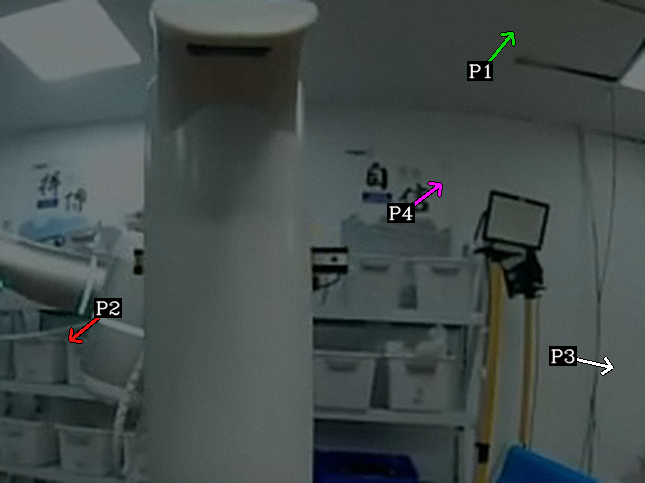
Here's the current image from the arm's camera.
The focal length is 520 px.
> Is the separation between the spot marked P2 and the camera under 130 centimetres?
No.
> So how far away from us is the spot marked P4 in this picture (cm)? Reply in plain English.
Roughly 289 centimetres from the viewpoint.
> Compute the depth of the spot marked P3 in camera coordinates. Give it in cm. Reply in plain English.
260 centimetres.
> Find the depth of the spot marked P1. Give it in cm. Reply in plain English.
Somewhere near 222 centimetres.
